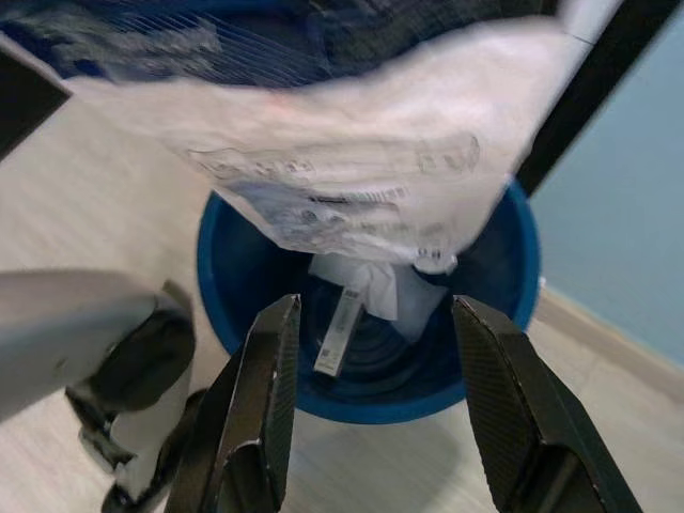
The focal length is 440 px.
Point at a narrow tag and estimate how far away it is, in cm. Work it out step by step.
Pixel: (347, 312)
Edge pixels: (325, 373), (355, 290)
Span in the image = sqrt((355 - 325)^2 + (373 - 290)^2) = 88 px
Physical span: about 11.8 cm
Depth = focal length * physical span / span in the image = 440 * 11.8 / 88 = 59.0 cm
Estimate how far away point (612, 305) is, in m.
0.554
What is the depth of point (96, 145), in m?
0.861
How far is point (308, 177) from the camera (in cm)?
26.2
